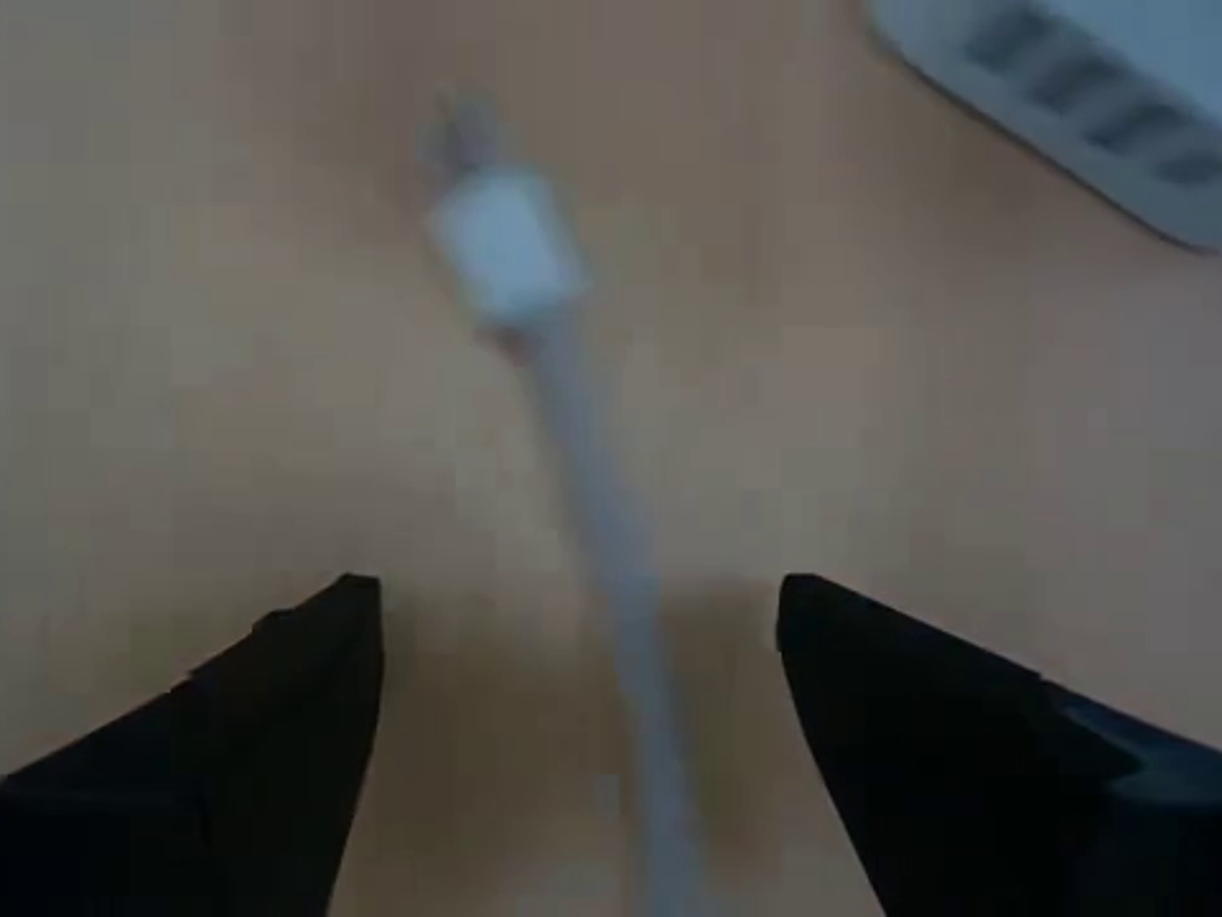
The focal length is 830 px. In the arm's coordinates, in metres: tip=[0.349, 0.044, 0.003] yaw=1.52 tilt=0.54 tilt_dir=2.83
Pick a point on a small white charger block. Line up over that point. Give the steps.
Small white charger block: at (1149, 90)
Where the gripper would land: (569, 610)
Gap right in the image ≈ 0.077 m
Gap up in the image ≈ 0.070 m
Image right, in the arm's axes = (cos(yaw), sin(yaw)) = (cos(1.52), sin(1.52)) = (0.051, 0.999)
Image up, in the arm's axes = (-sin(yaw), cos(yaw)) = (-0.999, 0.051)
Move = gap right × image right + gap up × image up = 0.077 × (0.051, 0.999) + 0.070 × (-0.999, 0.051) = (-0.066, 0.080) m
Target = tip + move = (0.349, 0.044) + (-0.066, 0.080) = (0.283, 0.124) m
Distance to move = √((-0.066)² + 0.080²) = 0.104 m
Lined up before moving (within 0.02 m)? 0.104 ≥ 0.02, so no
